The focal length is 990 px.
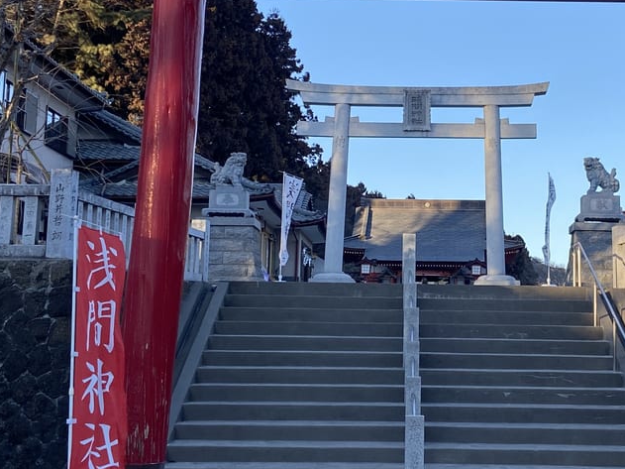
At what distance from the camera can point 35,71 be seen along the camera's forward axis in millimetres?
22817

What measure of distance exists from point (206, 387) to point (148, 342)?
4166 millimetres

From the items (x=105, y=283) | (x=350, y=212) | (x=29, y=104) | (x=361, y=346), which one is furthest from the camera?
(x=350, y=212)

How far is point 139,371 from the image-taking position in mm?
6762

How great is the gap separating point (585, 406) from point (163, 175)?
18.7 feet

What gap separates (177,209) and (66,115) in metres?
19.2

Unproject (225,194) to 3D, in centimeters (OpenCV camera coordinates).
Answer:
(-132, -61, 1533)

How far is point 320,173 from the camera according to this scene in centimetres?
3399

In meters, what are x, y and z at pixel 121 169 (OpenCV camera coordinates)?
(-4.72, -1.65, 25.21)

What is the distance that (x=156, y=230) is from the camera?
272 inches

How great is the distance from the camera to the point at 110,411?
6346 mm

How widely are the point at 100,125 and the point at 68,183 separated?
55.1 feet

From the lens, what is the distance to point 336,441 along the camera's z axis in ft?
33.0

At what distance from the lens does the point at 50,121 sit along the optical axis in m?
24.7

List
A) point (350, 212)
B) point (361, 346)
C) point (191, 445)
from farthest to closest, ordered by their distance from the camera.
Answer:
1. point (350, 212)
2. point (361, 346)
3. point (191, 445)

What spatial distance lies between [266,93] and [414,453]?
21.3 meters

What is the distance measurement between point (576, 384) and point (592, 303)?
1.94 metres

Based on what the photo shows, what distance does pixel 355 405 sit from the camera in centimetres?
1041

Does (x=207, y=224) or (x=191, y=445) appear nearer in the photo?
(x=191, y=445)

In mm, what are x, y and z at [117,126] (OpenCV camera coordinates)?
(-4906, -2757, 25633)

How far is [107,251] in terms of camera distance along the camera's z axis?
6480mm

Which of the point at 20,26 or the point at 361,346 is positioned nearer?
the point at 361,346

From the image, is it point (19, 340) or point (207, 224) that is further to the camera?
point (207, 224)
